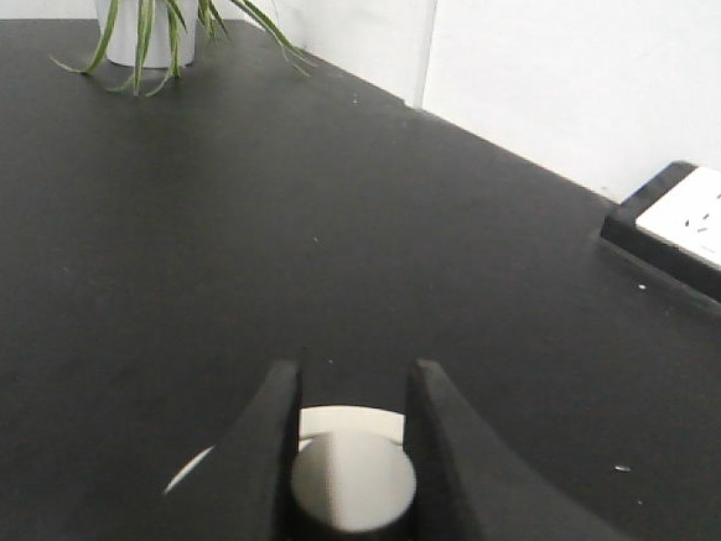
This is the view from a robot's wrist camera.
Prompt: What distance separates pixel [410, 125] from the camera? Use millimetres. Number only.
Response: 843

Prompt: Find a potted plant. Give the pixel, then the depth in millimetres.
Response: [143, 16], 826 mm

